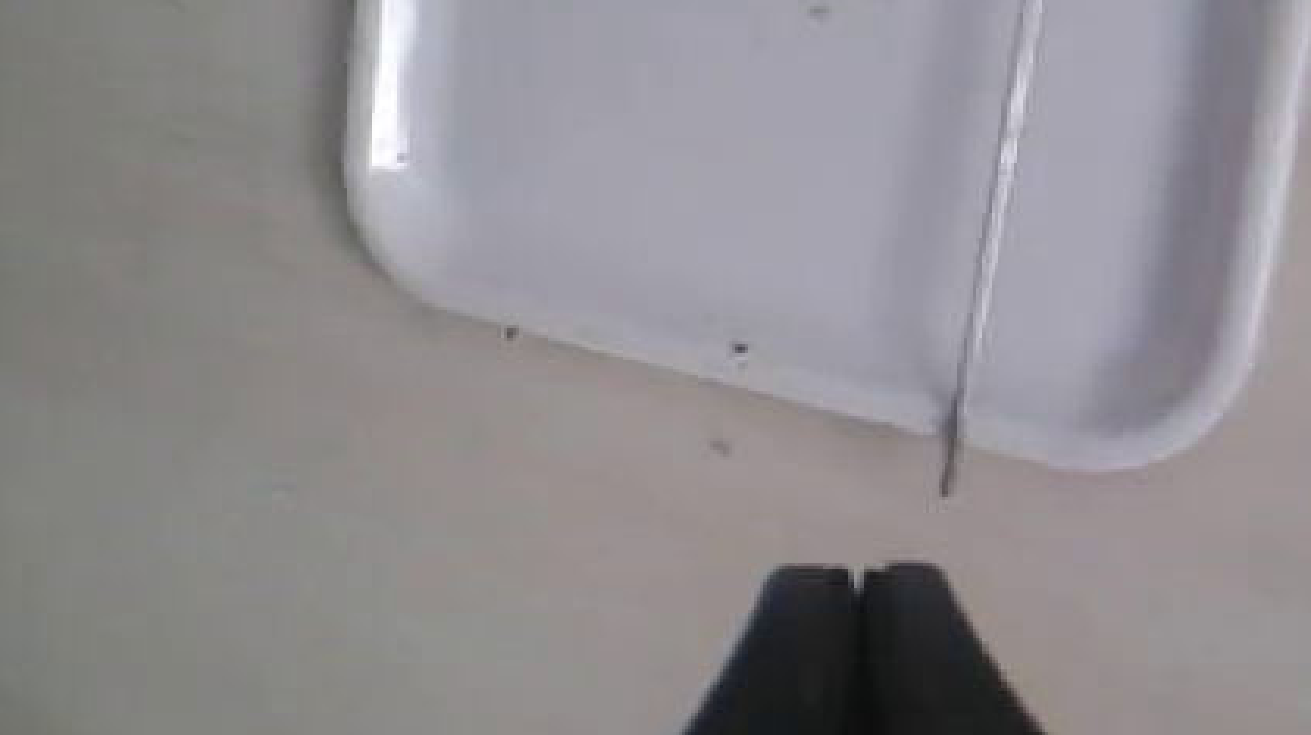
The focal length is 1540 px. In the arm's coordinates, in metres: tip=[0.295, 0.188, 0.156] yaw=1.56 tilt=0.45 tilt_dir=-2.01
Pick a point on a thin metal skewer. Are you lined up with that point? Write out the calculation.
Thin metal skewer: at (984, 295)
Spot straight below the gripper: (1211, 303)
Error right in the image ≈ -0.042 m
Error up in the image ≈ -0.003 m
Image right, in the arm's axes = (cos(yaw), sin(yaw)) = (cos(1.56), sin(1.56)) = (0.011, 1.000)
Image up, in the arm's axes = (-sin(yaw), cos(yaw)) = (-1.000, 0.011)
Move = error right × image right + error up × image up = -0.042 × (0.011, 1.000) + (-0.003) × (-1.000, 0.011) = (0.003, -0.042) m
Goal = tip + move = (0.295, 0.188) + (0.003, -0.042) = (0.298, 0.146) m
Distance to move = √(0.003² + (-0.042)²) = 0.042 m
Lined up (within 0.02 m)? 0.042 ≥ 0.02, so no
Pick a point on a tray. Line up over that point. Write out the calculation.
Tray: at (683, 60)
Spot straight below the gripper: (1211, 303)
Error right in the image ≈ -0.106 m
Error up in the image ≈ 0.037 m
Image right, in the arm's axes = (cos(yaw), sin(yaw)) = (cos(1.56), sin(1.56)) = (0.011, 1.000)
Image up, in the arm's axes = (-sin(yaw), cos(yaw)) = (-1.000, 0.011)
Move = error right × image right + error up × image up = -0.106 × (0.011, 1.000) + 0.037 × (-1.000, 0.011) = (-0.038, -0.106) m
Goal = tip + move = (0.295, 0.188) + (-0.038, -0.106) = (0.257, 0.082) m
Distance to move = √((-0.038)² + (-0.106)²) = 0.113 m
Lined up before moving (within 0.02 m)? 0.113 ≥ 0.02, so no
